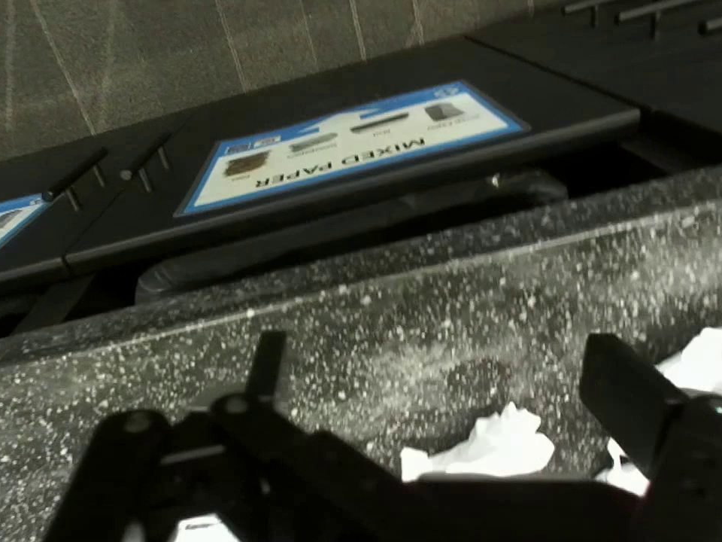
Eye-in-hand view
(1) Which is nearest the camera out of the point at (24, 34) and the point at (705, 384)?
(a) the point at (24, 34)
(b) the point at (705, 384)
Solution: (b) the point at (705, 384)
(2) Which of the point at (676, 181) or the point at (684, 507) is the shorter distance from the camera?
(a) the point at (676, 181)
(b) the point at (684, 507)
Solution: (b) the point at (684, 507)
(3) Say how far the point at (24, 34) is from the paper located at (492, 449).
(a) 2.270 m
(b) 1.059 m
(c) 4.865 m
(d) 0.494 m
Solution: (b) 1.059 m
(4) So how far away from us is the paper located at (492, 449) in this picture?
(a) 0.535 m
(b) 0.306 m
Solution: (b) 0.306 m
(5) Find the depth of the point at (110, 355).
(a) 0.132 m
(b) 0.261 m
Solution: (b) 0.261 m
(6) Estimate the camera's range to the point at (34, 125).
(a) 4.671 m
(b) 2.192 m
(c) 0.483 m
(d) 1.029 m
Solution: (d) 1.029 m
